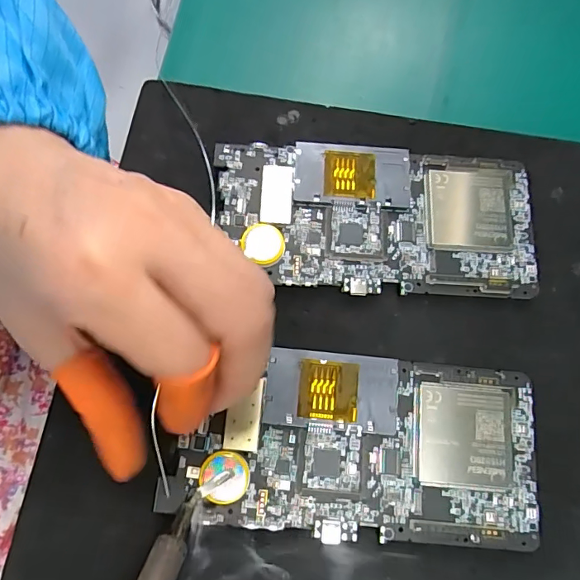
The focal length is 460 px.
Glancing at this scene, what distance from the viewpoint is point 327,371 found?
199 millimetres

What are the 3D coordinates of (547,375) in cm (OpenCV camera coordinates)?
(11.6, 3.9, 20.8)

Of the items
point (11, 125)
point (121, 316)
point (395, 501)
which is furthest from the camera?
point (395, 501)

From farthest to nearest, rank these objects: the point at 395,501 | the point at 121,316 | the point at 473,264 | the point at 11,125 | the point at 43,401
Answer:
the point at 43,401 > the point at 473,264 > the point at 395,501 > the point at 11,125 > the point at 121,316

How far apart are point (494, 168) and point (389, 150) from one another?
54mm

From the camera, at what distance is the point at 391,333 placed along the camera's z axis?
212 millimetres

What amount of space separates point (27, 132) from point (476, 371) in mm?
203

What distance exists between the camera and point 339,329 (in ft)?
0.695

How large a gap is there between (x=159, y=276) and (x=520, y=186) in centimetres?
18.6

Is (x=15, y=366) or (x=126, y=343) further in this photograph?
(x=15, y=366)

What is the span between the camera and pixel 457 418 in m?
0.197

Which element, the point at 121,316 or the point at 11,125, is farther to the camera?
the point at 11,125

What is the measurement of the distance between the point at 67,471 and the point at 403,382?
0.150m

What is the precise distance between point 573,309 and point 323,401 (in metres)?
0.129

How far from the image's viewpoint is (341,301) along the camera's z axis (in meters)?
0.214

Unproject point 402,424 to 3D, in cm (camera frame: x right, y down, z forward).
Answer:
(4.9, 5.8, 19.8)

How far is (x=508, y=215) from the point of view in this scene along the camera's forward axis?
22.3 centimetres

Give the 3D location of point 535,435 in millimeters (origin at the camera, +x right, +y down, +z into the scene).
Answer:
(106, 63, 198)

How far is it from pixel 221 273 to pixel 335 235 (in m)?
0.088

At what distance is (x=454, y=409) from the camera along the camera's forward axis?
198 mm

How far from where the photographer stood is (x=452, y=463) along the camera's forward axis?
193 mm

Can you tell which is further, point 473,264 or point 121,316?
point 473,264

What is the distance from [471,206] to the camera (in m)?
0.223
